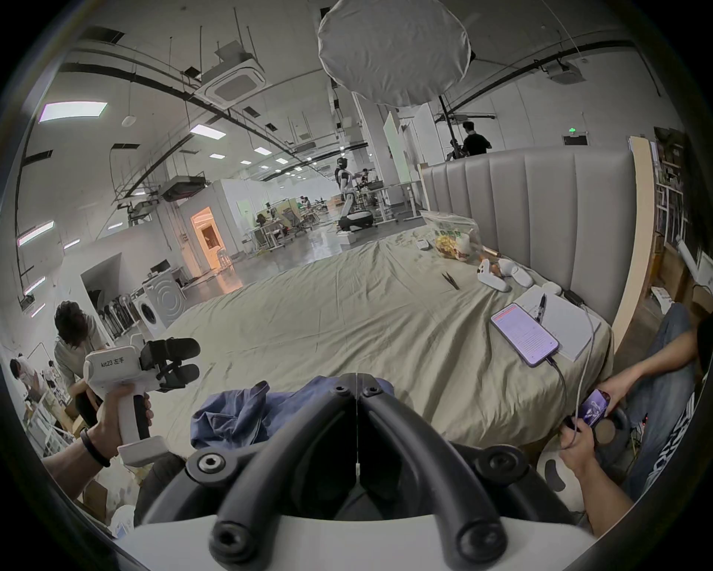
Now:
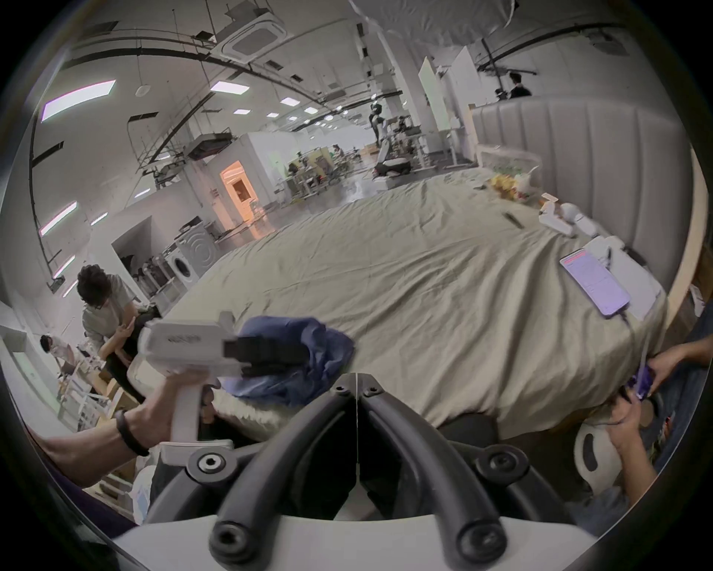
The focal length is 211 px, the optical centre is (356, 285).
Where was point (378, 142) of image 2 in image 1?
[343, 195]
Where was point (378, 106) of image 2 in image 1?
[343, 160]
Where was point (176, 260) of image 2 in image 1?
[143, 305]
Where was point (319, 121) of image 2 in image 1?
[289, 172]
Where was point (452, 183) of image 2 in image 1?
[402, 243]
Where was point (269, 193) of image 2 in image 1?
[237, 242]
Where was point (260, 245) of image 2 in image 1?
[224, 302]
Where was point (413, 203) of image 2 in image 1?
[364, 266]
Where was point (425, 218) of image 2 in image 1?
[372, 284]
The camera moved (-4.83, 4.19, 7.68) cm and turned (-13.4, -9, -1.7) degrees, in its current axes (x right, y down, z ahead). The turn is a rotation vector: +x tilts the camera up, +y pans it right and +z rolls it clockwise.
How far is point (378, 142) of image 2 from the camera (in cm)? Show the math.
Same point in image 1: (343, 195)
Lens distortion: too large to triangulate
Estimated depth ≈ 350.6 cm
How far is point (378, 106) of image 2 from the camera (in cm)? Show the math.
Same point in image 1: (343, 160)
Lens distortion: too large to triangulate
Estimated depth ≈ 302.8 cm
